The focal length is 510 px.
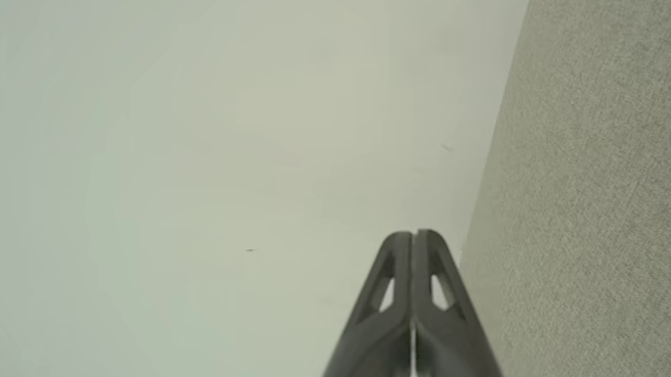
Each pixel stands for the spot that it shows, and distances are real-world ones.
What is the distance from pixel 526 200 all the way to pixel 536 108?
0.068 m

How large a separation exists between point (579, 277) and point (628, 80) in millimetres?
104

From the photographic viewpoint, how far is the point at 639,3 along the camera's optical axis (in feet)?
0.770

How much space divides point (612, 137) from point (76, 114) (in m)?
0.517

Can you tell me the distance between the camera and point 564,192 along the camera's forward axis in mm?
282

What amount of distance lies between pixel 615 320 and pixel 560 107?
0.509 feet

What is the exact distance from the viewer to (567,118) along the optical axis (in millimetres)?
298

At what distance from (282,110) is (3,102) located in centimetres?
27.4

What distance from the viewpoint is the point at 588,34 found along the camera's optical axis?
28.7cm

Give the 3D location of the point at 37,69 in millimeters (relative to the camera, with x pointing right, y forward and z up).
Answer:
(-287, 553, 114)

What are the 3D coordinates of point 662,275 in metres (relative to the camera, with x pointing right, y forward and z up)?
(0.131, 0.181, -0.034)

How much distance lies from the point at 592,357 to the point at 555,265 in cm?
6.7

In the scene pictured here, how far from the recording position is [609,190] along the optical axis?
9.12 inches

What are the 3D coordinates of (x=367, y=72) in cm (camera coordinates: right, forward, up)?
(3.4, 53.4, 12.1)

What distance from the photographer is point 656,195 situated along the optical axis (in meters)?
0.194

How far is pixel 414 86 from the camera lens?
535mm

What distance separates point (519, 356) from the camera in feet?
0.970

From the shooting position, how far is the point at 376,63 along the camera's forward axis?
0.532 m
